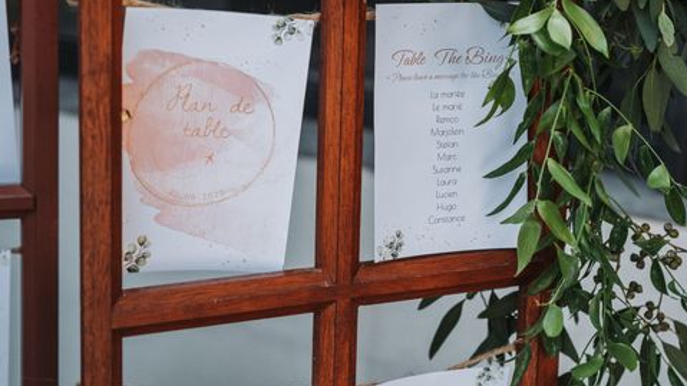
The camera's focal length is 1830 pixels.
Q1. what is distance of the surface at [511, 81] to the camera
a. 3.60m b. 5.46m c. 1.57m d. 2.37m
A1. c

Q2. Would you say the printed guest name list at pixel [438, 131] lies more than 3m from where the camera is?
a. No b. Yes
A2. a

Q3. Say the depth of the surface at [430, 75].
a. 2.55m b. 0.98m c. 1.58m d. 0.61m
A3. c

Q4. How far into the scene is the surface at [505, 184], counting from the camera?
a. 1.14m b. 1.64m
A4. b

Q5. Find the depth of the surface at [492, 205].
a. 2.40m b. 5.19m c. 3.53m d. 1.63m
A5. d

